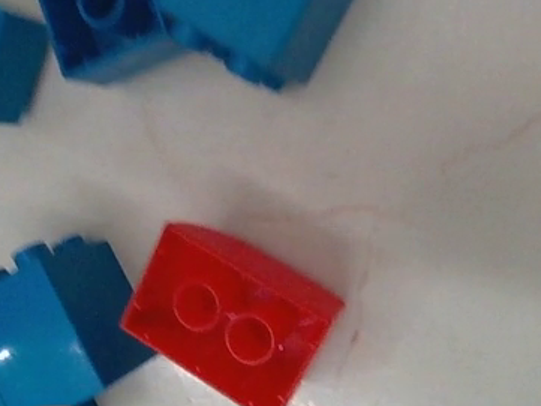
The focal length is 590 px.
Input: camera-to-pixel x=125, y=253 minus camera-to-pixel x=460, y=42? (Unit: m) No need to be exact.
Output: The camera's distance to pixel x=125, y=253 is greater than its distance to pixel x=460, y=42 by 0.03 m.
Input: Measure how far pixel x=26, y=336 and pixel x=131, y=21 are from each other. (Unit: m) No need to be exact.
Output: Measured point to point, pixel x=26, y=336 and pixel x=131, y=21 are 0.09 m apart.
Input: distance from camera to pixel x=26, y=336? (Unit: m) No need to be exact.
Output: Pixel x=26, y=336 has a depth from the camera of 0.15 m.
